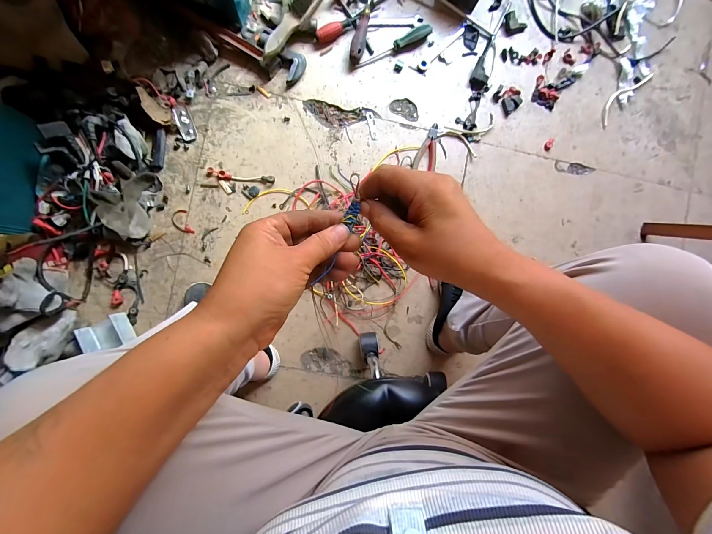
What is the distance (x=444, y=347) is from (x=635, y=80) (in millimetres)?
819

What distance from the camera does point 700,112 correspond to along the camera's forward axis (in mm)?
755

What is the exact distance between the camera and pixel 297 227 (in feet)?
0.80

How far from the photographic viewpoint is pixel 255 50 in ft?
2.16

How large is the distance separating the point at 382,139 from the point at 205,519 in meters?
0.70

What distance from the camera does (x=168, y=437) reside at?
18.8 cm

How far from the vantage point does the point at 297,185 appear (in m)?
0.67

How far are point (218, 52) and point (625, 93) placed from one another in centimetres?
97.1

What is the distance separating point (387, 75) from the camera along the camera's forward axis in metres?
0.70

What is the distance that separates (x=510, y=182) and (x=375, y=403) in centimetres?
58.8

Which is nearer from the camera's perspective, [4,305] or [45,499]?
[45,499]

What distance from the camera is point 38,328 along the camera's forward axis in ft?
1.89

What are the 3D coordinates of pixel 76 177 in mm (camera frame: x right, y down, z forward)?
(-531, -170, 567)

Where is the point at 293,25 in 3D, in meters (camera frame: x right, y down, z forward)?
(-0.133, -0.511, 0.631)

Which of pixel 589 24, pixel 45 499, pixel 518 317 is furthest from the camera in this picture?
pixel 589 24

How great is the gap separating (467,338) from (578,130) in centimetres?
61.4

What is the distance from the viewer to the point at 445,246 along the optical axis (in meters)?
0.22

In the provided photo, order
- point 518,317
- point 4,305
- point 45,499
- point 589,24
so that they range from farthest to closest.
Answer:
1. point 589,24
2. point 4,305
3. point 518,317
4. point 45,499

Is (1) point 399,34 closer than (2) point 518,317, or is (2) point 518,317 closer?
(2) point 518,317

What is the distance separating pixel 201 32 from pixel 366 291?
66.7 centimetres

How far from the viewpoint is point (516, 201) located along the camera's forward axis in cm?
71.9

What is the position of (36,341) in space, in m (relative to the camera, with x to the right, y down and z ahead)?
(-0.591, 0.138, 0.553)

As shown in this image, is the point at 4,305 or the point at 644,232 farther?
the point at 644,232
